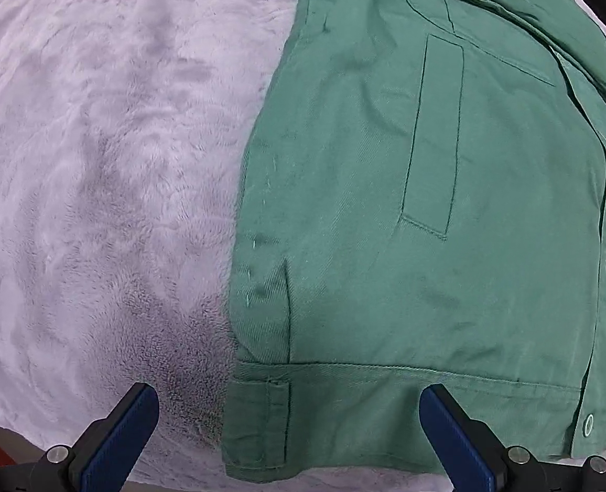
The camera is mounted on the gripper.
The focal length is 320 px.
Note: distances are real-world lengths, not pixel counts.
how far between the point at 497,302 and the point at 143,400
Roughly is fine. Roughly 186 mm
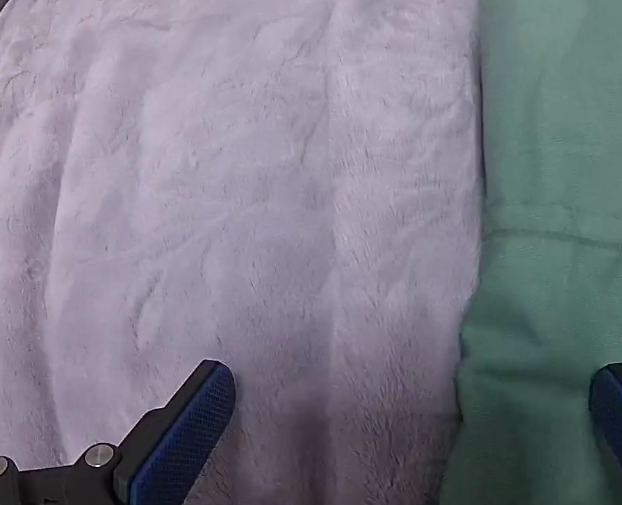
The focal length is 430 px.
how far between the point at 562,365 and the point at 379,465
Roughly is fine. Roughly 56 mm
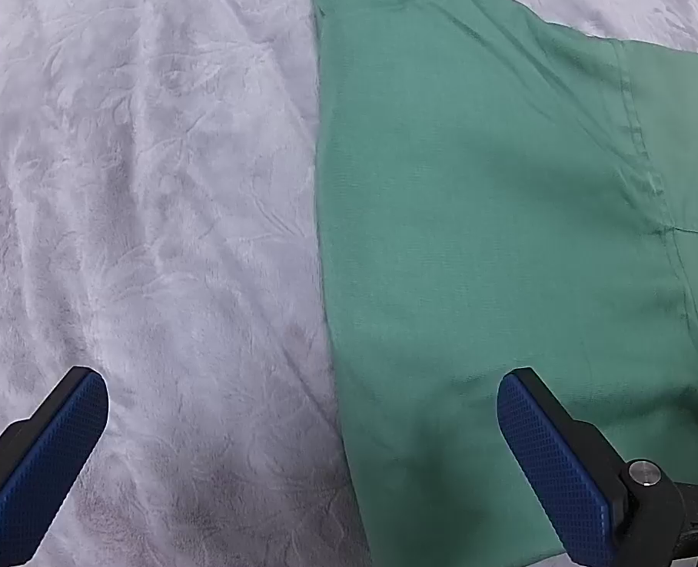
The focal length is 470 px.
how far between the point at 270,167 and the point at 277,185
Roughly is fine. Roughly 13 mm
